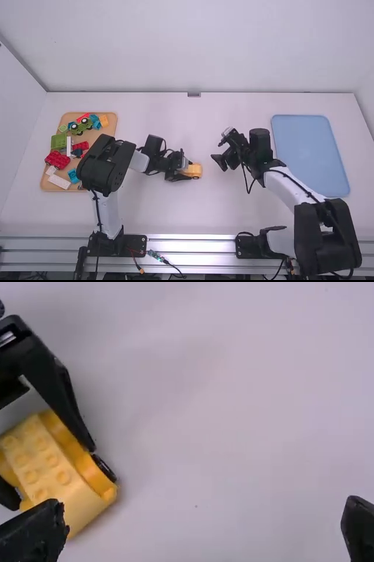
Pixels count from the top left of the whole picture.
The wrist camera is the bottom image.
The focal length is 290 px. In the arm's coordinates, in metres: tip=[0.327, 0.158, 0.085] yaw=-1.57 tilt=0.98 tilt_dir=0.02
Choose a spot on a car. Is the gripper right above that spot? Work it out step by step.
Car: at (55, 475)
Where the gripper would land: (209, 545)
Gap right in the image ~ -0.103 m
Gap up in the image ~ 0.041 m
Image right, in the arm's axes = (cos(yaw), sin(yaw)) = (cos(-1.57), sin(-1.57)) = (0.001, -1.000)
Image up, in the arm's axes = (-sin(yaw), cos(yaw)) = (1.000, 0.001)
Move = gap right * image right + gap up * image up = -0.103 * (0.001, -1.000) + 0.041 * (1.000, 0.001) = (0.041, 0.103) m
Target = tip + move = (0.327, 0.158) + (0.041, 0.103) = (0.368, 0.261) m
Distance to move = sqrt(0.041**2 + 0.103**2) = 0.111 m
Lined up (within 0.02 m)? 0.111 >= 0.02, so no
